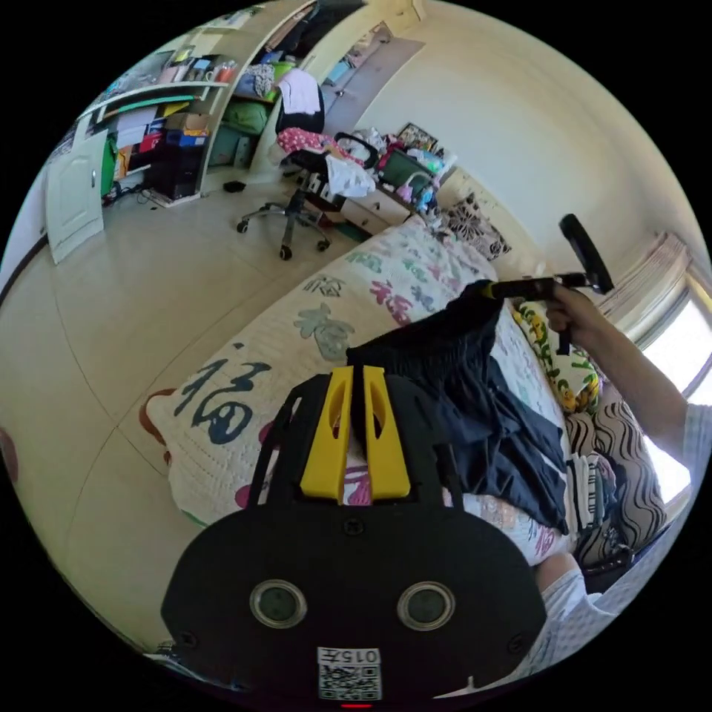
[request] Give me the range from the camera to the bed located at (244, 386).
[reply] It's roughly 7.8 in from the lens.
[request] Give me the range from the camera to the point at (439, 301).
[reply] It's roughly 24.6 in from the lens.
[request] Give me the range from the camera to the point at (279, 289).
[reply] It's roughly 41.0 in from the lens.
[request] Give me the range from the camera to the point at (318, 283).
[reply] It's roughly 14.7 in from the lens.
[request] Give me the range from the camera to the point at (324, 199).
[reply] It's roughly 62.7 in from the lens.
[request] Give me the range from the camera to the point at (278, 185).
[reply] It's roughly 67.0 in from the lens.
